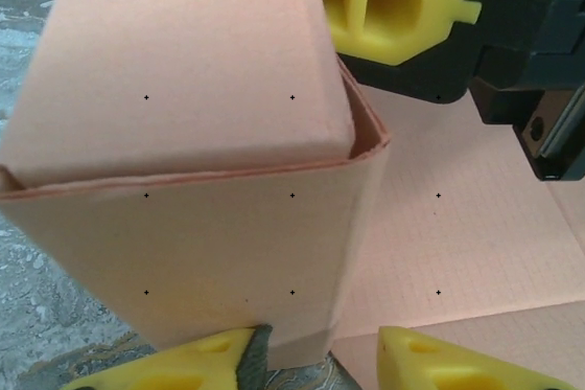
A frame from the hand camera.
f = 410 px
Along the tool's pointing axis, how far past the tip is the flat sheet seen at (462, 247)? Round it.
around 0.07m
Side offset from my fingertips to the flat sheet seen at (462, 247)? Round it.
right by 0.06m
